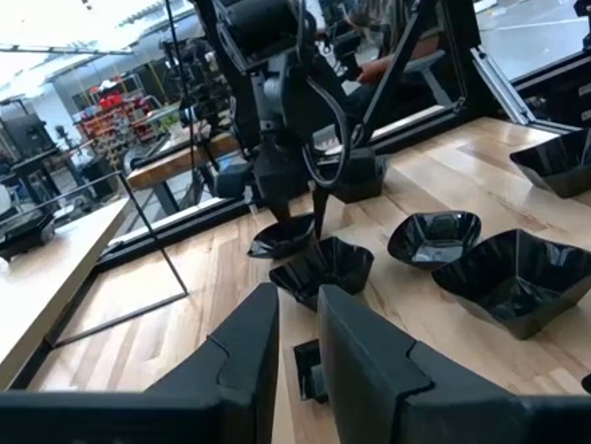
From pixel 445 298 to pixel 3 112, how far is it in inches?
174.41

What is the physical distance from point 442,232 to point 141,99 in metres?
3.89

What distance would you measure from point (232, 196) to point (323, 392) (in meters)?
0.27

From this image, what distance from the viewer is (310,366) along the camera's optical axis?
345mm

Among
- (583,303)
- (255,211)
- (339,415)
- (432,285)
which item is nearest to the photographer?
(339,415)

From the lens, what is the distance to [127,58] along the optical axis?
4101mm

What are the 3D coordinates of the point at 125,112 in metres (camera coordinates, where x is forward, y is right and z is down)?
(3.826, -1.536, -0.990)

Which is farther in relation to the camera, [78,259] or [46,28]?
[46,28]

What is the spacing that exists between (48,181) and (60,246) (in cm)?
374.4

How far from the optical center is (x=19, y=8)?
12.523 ft

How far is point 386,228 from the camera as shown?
52.2cm

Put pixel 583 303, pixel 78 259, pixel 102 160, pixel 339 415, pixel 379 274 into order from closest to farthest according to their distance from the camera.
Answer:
pixel 339 415, pixel 583 303, pixel 78 259, pixel 379 274, pixel 102 160

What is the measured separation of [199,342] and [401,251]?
228 mm

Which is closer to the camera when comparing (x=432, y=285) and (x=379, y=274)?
(x=432, y=285)

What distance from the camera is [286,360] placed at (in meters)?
0.37

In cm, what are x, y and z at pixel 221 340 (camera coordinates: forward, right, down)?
(7.3, -1.3, 2.0)

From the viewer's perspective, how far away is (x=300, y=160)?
0.44m

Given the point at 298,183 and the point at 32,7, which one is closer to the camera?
the point at 298,183

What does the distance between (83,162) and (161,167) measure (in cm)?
262.0

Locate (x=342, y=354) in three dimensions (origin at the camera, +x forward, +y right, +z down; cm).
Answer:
(8.5, 0.9, 2.6)

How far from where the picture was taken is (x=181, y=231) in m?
0.77

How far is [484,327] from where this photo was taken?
32.7 centimetres

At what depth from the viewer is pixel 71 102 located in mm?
4093
